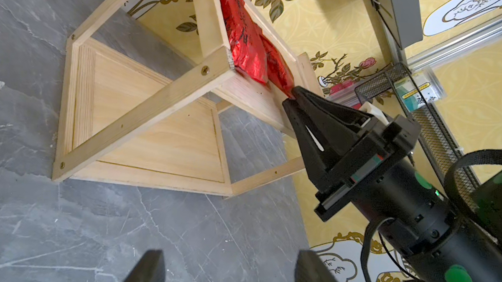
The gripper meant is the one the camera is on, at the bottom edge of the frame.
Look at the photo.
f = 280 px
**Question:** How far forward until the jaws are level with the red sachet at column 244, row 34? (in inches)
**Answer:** Approx. 5.9 in.

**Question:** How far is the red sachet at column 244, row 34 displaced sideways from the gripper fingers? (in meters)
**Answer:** Estimate: 0.014 m to the right.

